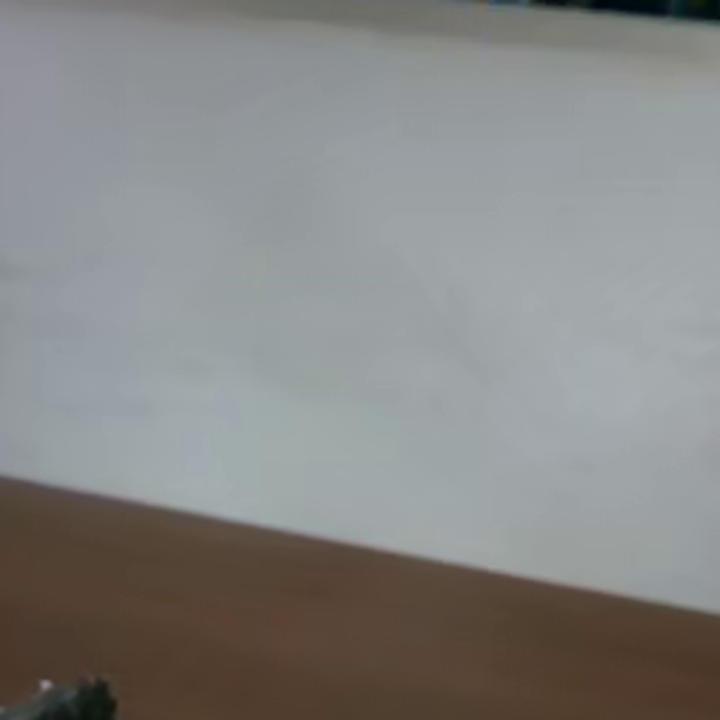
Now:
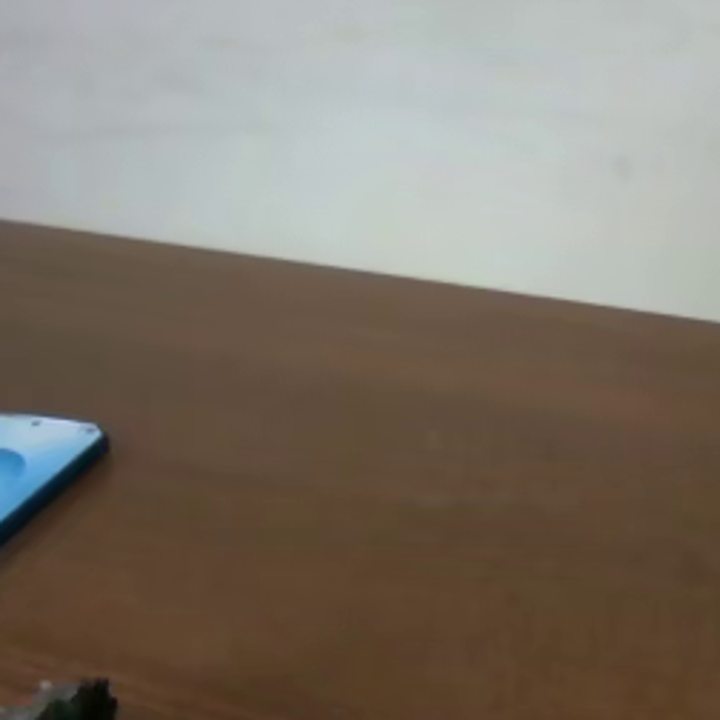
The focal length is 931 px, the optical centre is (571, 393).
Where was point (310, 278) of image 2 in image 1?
[291, 549]
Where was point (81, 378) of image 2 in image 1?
[68, 667]
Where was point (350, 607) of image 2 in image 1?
out of view
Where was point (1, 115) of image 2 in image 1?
[16, 383]
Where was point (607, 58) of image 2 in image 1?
[574, 372]
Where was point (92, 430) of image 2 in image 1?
out of view
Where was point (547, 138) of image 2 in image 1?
[518, 436]
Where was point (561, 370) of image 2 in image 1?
[523, 661]
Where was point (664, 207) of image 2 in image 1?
[623, 501]
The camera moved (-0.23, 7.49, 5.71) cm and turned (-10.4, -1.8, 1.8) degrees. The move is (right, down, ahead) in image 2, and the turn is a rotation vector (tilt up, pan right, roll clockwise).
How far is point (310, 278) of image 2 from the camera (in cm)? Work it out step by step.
Same point in image 1: (291, 549)
Lens distortion: small
With the camera's turn undone = (291, 549) rotated by (10.4, 1.8, -1.8) degrees = (329, 386)
Disparity in y = 386 - 278 = 108 px
Pixels from centre = 386 - 393 = -7 px
Depth = (focal length * move down - pixels from centre * move ahead) / disparity = (931 * 7.49 - (-7) * 5.71) / 108 = (6973.19 - (-39.97)) / 108 = 7013.16 / 108 = 64.9 cm
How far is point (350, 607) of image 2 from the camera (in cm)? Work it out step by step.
Same point in image 1: out of view, so can't triangulate
Depth ≈ 35.9 cm
